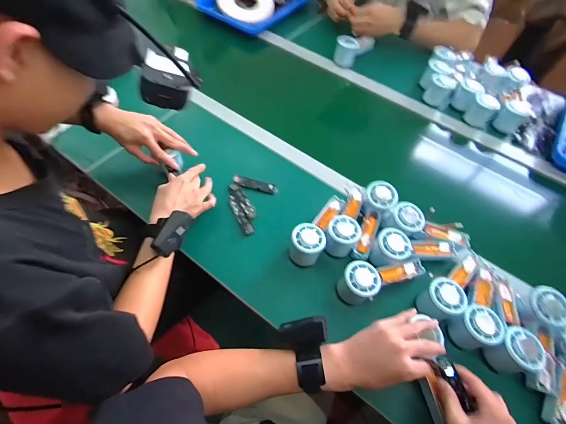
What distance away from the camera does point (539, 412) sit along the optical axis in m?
0.437

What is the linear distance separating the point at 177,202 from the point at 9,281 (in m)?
0.288

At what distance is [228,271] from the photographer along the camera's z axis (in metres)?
0.599

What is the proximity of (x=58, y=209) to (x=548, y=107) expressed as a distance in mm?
1124

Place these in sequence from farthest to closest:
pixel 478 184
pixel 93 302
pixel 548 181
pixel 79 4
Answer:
pixel 478 184, pixel 548 181, pixel 93 302, pixel 79 4

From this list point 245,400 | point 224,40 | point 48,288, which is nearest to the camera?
point 48,288

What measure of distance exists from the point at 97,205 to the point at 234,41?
795mm

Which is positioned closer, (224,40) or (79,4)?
(79,4)

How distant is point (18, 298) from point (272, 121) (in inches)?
42.47

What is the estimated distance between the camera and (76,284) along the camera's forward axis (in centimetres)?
28.8

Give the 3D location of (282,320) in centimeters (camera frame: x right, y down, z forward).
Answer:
(-0.1, 21.7, 59.6)

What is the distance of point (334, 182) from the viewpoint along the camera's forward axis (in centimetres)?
66.1

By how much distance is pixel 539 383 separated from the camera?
1.460 feet

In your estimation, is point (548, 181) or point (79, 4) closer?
point (79, 4)

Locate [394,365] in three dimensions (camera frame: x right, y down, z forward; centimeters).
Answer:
(14.0, 19.4, 37.6)

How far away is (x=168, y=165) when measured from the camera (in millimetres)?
591

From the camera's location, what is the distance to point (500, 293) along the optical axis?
502 millimetres

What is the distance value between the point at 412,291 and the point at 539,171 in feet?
1.772

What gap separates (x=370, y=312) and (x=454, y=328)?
5.24 inches

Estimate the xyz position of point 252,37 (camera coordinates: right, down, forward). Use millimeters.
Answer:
(-101, -581, 991)

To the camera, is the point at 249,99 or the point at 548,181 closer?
the point at 548,181

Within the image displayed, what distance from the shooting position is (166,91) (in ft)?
0.950

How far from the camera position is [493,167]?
0.818m
